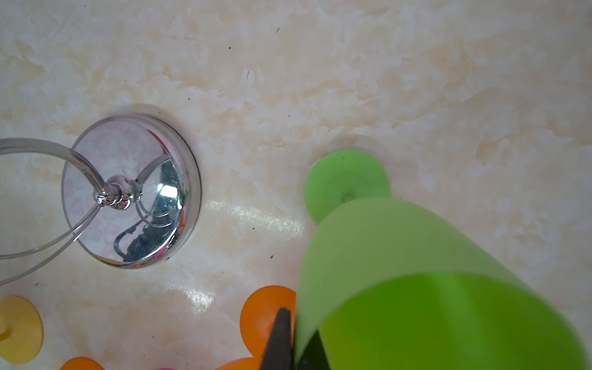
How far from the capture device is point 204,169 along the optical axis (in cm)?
25.8

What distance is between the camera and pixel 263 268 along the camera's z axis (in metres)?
0.256

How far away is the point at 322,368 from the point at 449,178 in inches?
8.29

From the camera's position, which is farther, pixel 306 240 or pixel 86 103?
pixel 86 103

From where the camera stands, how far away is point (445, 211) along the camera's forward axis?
0.754 feet

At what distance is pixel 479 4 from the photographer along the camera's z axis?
217 millimetres

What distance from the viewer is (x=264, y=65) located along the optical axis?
244 millimetres

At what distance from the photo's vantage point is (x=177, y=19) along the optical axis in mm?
254

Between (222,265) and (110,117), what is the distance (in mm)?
176

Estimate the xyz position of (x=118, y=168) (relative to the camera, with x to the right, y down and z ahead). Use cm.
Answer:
(-17.3, -1.5, 24.7)

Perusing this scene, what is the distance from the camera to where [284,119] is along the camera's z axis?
9.63 inches

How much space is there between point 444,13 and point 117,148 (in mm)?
321

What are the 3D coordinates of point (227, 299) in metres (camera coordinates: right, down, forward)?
(-0.069, 0.108, 0.263)

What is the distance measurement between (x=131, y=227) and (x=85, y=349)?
159 millimetres

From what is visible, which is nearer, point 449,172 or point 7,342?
point 449,172

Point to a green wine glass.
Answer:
[423, 304]

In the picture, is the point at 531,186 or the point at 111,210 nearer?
the point at 531,186

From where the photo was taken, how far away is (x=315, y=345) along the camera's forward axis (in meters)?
0.075
